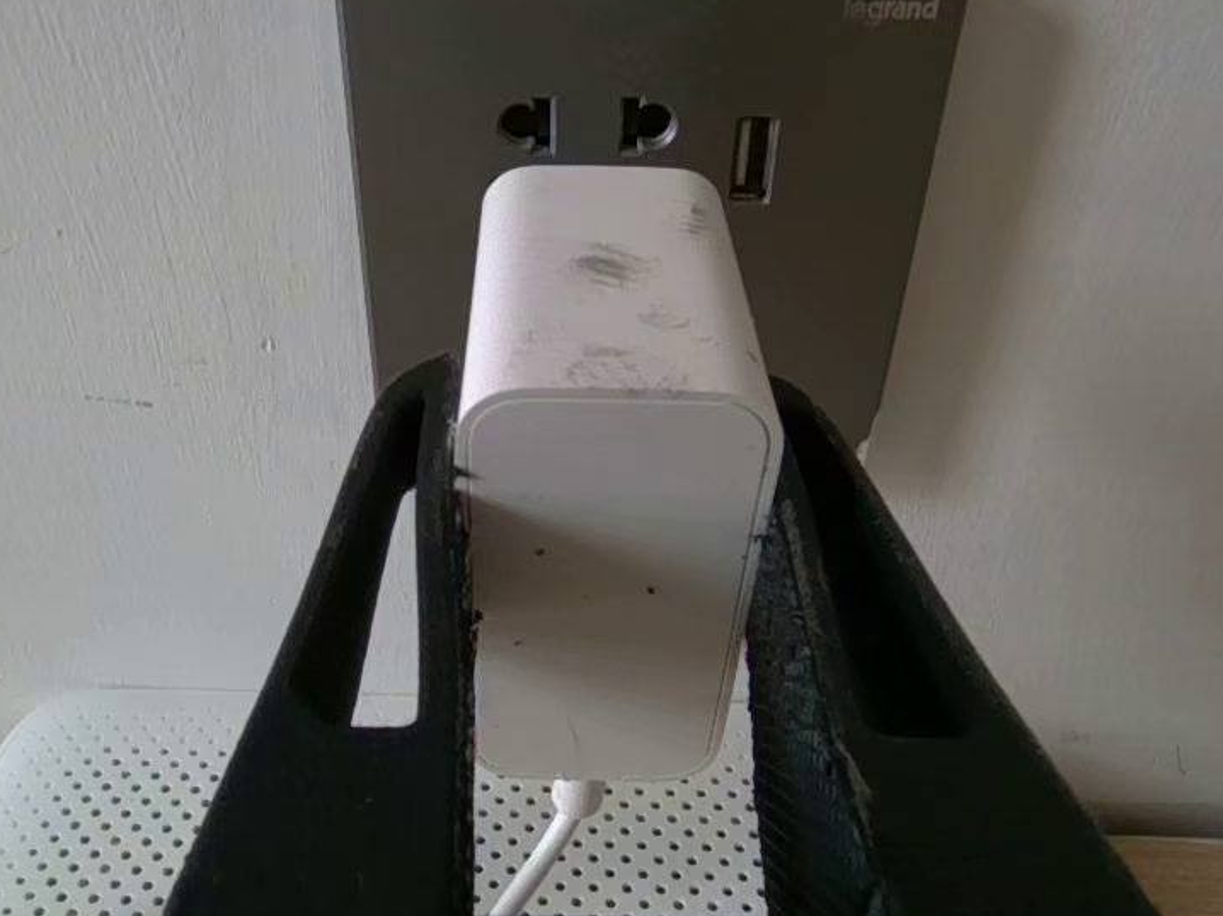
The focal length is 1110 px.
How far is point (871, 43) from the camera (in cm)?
14.4
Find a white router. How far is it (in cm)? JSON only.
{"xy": [91, 838], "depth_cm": 21.1}
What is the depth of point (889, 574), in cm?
9.4
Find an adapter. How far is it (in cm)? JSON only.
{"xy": [608, 331], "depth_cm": 10.7}
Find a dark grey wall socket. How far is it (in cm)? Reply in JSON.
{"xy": [806, 194], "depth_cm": 15.7}
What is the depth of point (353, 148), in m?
0.156
